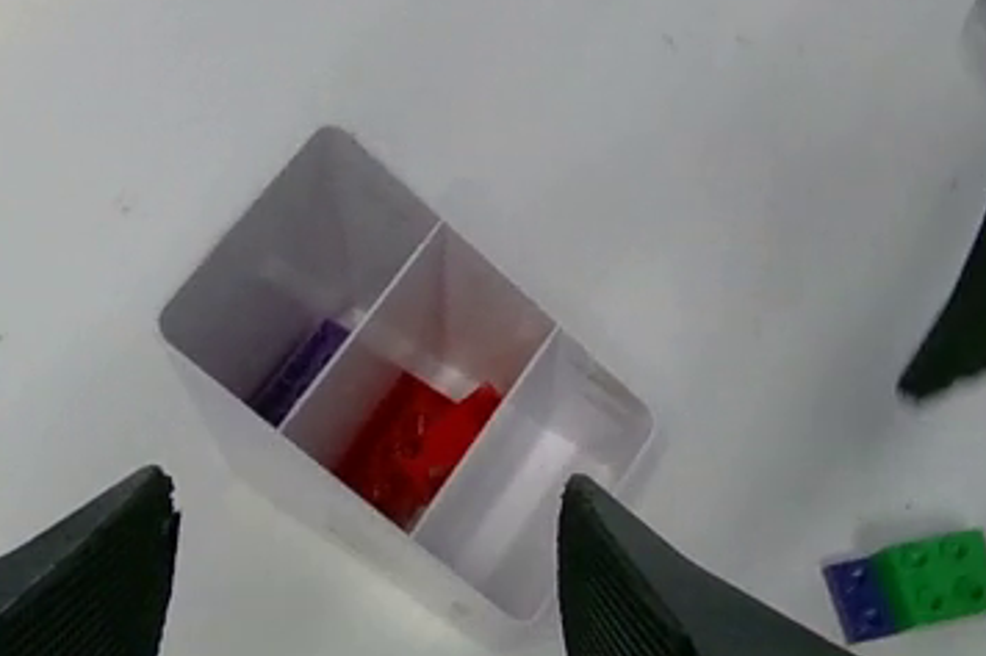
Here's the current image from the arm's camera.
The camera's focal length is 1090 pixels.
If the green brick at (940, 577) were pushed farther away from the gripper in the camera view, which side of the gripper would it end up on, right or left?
Right.
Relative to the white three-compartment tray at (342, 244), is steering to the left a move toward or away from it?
Toward.
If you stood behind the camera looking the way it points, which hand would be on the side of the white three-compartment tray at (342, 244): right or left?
Left.
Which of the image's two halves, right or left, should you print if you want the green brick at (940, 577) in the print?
Right.
